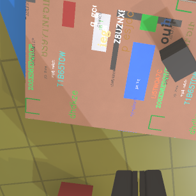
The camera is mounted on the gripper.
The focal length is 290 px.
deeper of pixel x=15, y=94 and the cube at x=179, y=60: pixel x=15, y=94
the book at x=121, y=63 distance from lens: 29.5 centimetres
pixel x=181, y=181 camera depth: 39.6 centimetres
